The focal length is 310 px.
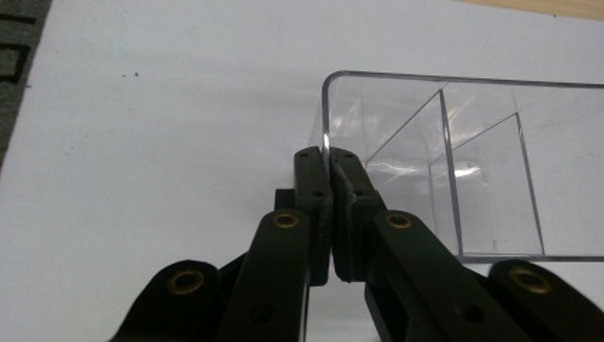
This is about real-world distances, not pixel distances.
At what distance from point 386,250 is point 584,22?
343 mm

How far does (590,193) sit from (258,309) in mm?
290

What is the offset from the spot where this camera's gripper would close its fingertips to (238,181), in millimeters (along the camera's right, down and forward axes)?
(-51, 5, 88)

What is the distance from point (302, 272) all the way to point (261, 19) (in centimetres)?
21.8

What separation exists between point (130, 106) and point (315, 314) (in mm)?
178

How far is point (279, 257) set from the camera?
6.4 centimetres

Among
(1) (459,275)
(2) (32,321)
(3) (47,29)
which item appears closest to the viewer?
(1) (459,275)

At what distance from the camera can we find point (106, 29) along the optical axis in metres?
0.21

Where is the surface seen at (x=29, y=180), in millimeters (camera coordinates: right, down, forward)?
(-163, 5, 183)

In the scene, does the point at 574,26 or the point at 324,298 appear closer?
the point at 324,298

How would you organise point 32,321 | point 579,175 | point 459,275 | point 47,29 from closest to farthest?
point 459,275 < point 32,321 < point 47,29 < point 579,175

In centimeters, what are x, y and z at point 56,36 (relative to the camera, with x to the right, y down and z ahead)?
(-16.4, -9.0, 20.5)

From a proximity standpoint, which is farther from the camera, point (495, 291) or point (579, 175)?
point (579, 175)

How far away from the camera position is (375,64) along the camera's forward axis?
234 millimetres

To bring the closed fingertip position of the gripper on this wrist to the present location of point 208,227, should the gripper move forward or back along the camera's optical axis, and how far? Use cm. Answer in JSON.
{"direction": "forward", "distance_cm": 7.9}

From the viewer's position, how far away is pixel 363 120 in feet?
0.53

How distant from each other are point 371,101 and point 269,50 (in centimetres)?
11.8

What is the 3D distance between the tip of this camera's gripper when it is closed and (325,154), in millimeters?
9

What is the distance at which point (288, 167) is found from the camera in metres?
0.21

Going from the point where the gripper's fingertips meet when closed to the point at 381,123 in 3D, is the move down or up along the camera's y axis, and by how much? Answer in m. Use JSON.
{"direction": "up", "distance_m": 0.027}

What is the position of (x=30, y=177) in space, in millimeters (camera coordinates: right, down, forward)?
(-162, 4, 183)

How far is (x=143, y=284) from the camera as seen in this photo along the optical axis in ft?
0.59

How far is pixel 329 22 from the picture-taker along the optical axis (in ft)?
0.78

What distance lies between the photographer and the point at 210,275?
0.201ft

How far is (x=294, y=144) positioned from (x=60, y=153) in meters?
0.14

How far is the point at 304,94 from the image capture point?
0.724ft

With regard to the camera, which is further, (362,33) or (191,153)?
(362,33)
